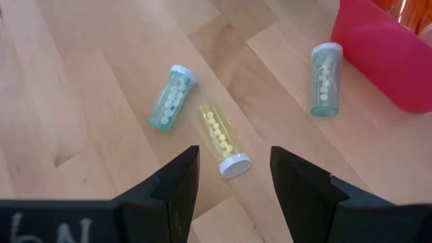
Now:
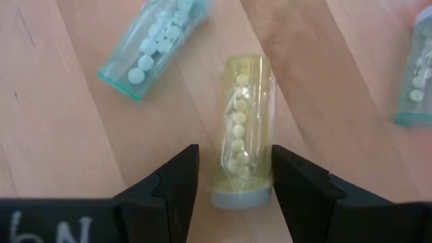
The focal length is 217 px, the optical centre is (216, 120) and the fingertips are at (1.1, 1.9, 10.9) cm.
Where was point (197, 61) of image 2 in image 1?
[194, 106]
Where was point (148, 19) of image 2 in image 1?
[166, 91]
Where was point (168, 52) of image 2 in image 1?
[177, 105]
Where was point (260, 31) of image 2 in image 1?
[225, 83]
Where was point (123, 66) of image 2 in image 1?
[158, 117]
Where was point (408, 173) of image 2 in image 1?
[332, 144]
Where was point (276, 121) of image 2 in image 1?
[242, 129]
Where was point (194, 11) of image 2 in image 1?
[187, 83]
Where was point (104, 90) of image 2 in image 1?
[152, 131]
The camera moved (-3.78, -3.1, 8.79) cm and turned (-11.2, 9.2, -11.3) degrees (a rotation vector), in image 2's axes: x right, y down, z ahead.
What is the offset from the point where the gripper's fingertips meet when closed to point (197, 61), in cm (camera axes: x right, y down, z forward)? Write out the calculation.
In image 1: (194, 106)
Lens distortion: small
Corrected for the turn = (194, 106) rotated by (11.2, -9.2, 11.3) degrees = (164, 53)
Parallax in x = 164 − 197 = -33 px
Pixels from centre = 164 − 216 = -52 px
Depth = (focal length × move right − pixels from centre × move ahead) ÷ parallax = (217 × (-3.78) − (-52) × 8.79) ÷ (-33) = (-820.26 − (-457.08)) ÷ (-33) = -363.18 ÷ (-33) = 11.0 cm
Right of the camera = (x − centre x) × depth ÷ focal length = (197 − 216) × 11.0 ÷ 217 = -1.0 cm
Down from the camera = (y − centre y) × depth ÷ focal length = (61 − 120) × 11.0 ÷ 217 = -3.0 cm
From the fingertips = (right, down, depth) − fingertips = (-1.0, -3.0, 11.0) − (1.1, 1.9, 10.9) = (-2.1, -4.9, 0.1) cm
Between the fingers? no
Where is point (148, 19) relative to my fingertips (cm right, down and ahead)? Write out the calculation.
In image 1: (166, 91)
Lens distortion: small
Corrected for the turn = (166, 91) rotated by (11.2, -9.2, 11.3) degrees = (136, 29)
Parallax in x = 136 − 148 = -12 px
Pixels from centre = 136 − 216 = -80 px
Depth = (focal length × move right − pixels from centre × move ahead) ÷ parallax = (217 × (-3.78) − (-80) × 8.79) ÷ (-12) = (-820.26 − (-703.2)) ÷ (-12) = -117.06 ÷ (-12) = 9.8 cm
Right of the camera = (x − centre x) × depth ÷ focal length = (148 − 216) × 9.8 ÷ 217 = -3.1 cm
Down from the camera = (y − centre y) × depth ÷ focal length = (19 − 120) × 9.8 ÷ 217 = -4.6 cm
From the fingertips = (right, down, depth) − fingertips = (-3.1, -4.6, 9.8) − (1.1, 1.9, 10.9) = (-4.2, -6.5, -1.1) cm
Between the fingers? no
